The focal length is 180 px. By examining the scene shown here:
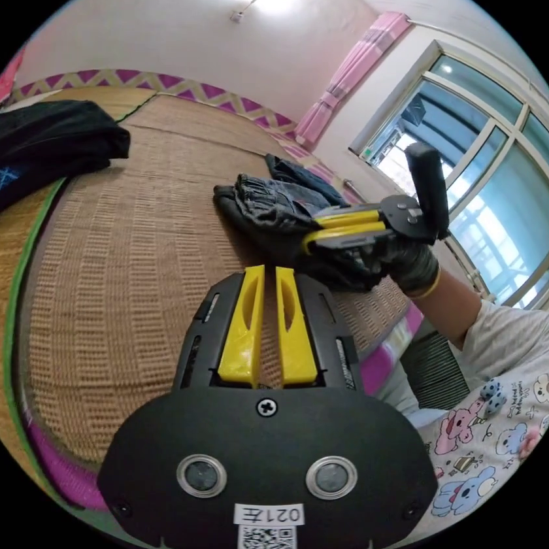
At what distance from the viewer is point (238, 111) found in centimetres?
124.4

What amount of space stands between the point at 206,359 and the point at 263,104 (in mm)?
1982

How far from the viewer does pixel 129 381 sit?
0.105 meters

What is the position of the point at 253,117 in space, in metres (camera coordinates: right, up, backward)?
(-0.193, 1.456, -1.343)

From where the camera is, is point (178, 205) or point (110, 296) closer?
point (110, 296)

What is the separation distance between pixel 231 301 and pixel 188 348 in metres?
0.032

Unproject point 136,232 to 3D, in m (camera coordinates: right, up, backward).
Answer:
(-0.166, 0.049, -0.182)

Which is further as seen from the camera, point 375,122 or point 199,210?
point 375,122

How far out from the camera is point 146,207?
0.692 ft

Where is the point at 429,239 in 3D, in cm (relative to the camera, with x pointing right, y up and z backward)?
(17.2, 3.7, -15.9)

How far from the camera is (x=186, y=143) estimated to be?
1.310 ft

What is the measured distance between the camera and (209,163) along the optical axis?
382mm

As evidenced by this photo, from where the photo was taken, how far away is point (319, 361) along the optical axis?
0.221ft

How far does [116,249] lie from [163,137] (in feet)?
1.392

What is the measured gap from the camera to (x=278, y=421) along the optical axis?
0.146 ft

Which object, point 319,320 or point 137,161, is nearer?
point 319,320

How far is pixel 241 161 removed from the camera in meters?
0.483

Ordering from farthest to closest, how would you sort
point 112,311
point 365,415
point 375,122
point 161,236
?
1. point 375,122
2. point 161,236
3. point 112,311
4. point 365,415

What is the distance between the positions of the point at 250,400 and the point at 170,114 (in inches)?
37.89

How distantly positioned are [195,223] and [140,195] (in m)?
0.102

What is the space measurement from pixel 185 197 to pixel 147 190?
6.4 centimetres

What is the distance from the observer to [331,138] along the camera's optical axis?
53.85 inches

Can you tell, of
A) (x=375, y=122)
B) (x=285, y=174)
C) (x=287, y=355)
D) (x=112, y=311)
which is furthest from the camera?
(x=375, y=122)
